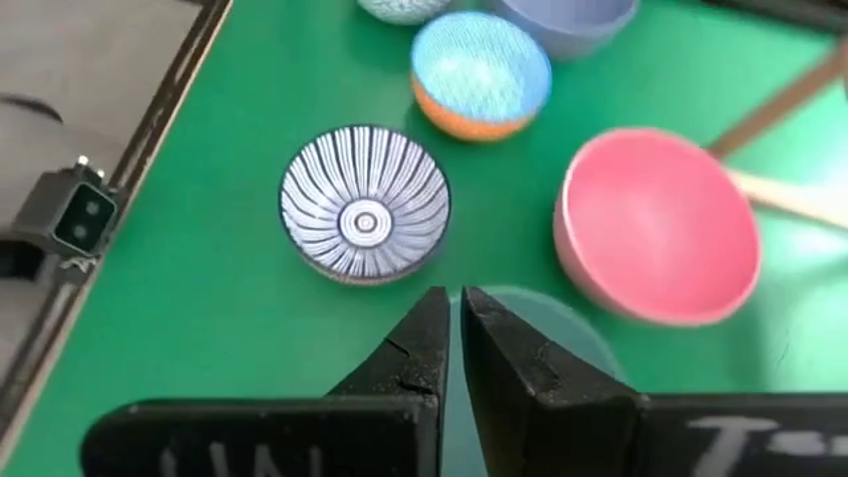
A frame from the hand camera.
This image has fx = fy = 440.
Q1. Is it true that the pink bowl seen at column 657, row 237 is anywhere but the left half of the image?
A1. yes

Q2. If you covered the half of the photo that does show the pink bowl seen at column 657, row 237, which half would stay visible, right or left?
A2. left

